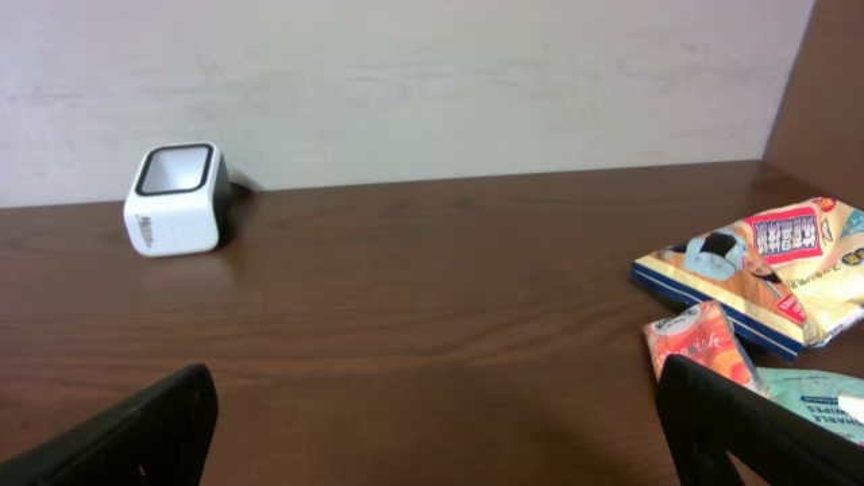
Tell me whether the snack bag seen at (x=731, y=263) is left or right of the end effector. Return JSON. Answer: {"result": "right"}
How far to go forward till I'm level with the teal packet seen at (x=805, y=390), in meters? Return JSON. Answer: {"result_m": 0.132}
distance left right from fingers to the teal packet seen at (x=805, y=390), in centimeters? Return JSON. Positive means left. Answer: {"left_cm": -22.9}
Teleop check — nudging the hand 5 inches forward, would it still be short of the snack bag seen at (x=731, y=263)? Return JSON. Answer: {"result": true}
